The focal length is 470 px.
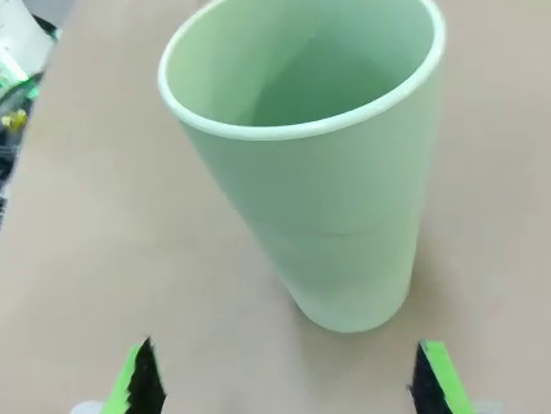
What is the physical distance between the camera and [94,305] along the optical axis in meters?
0.285

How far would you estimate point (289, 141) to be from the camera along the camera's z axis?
0.111 m

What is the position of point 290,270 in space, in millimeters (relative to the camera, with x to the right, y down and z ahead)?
(6, 25, 186)

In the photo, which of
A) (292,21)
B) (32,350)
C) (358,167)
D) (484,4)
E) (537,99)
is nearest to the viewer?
(358,167)

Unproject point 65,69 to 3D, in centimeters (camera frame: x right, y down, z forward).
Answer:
(-24.1, -15.8, 48.3)

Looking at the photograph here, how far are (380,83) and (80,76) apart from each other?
0.386 meters

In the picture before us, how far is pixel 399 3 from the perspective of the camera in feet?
0.469

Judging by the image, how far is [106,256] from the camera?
0.307 metres

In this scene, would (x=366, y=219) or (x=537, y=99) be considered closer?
(x=366, y=219)

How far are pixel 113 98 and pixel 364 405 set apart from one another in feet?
1.140

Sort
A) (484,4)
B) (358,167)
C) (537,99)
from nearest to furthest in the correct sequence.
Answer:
(358,167) → (537,99) → (484,4)

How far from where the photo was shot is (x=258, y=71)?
181 mm

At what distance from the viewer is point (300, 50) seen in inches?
7.13

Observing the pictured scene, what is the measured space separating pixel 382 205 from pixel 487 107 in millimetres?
216

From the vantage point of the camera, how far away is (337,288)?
0.187m

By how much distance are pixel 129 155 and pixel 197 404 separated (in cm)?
21.0

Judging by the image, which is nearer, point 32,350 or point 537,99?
point 32,350

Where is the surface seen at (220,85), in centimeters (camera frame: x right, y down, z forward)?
(-2.0, -4.5, 17.0)

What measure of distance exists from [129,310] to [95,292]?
3.2cm

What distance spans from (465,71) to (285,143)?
281 millimetres

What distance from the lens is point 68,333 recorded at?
276mm

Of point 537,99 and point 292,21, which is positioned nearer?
point 292,21

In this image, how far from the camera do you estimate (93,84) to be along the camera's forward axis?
443 mm
